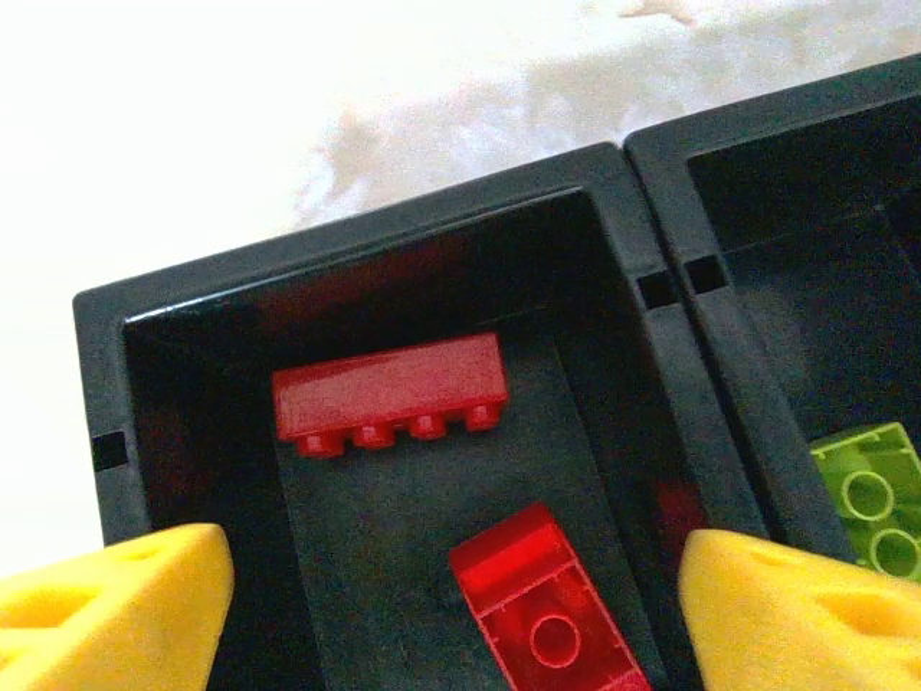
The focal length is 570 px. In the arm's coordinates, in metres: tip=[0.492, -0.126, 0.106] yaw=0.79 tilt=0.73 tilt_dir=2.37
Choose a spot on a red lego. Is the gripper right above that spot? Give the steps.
Red lego: pixel (551, 634)
Where the gripper would land: (457, 534)
Offset right in the image ≈ 0.026 m
Offset up in the image ≈ -0.025 m
Image right, in the arm's axes = (cos(yaw), sin(yaw)) = (cos(0.79), sin(0.79)) = (0.704, 0.710)
Image up, in the arm's axes = (-sin(yaw), cos(yaw)) = (-0.710, 0.704)
Move = offset right × image right + offset up × image up = 0.026 × (0.704, 0.710) + (-0.025) × (-0.710, 0.704) = (0.036, 0.001) m
New position = tip + move = (0.492, -0.126) + (0.036, 0.001) = (0.528, -0.125) m
Distance to move = √(0.036² + 0.001²) = 0.036 m
Lined up (within 0.02 m)? 0.036 ≥ 0.02, so no
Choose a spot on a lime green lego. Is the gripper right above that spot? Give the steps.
Lime green lego: pixel (868, 464)
Where the gripper would land: (457, 534)
Offset right in the image ≈ 0.116 m
Offset up in the image ≈ 0.019 m
Image right, in the arm's axes = (cos(yaw), sin(yaw)) = (cos(0.79), sin(0.79)) = (0.704, 0.710)
Image up, in the arm's axes = (-sin(yaw), cos(yaw)) = (-0.710, 0.704)
Move = offset right × image right + offset up × image up = 0.116 × (0.704, 0.710) + 0.019 × (-0.710, 0.704) = (0.068, 0.096) m
New position = tip + move = (0.492, -0.126) + (0.068, 0.096) = (0.560, -0.030) m
Distance to move = √(0.068² + 0.096²) = 0.118 m
Lined up (within 0.02 m)? 0.118 ≥ 0.02, so no
